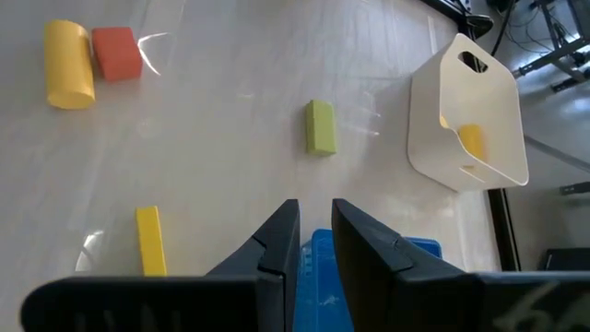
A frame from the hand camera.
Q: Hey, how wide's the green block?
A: 3.4 cm
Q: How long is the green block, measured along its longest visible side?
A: 6.5 cm
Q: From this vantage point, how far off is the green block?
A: 33.2 cm
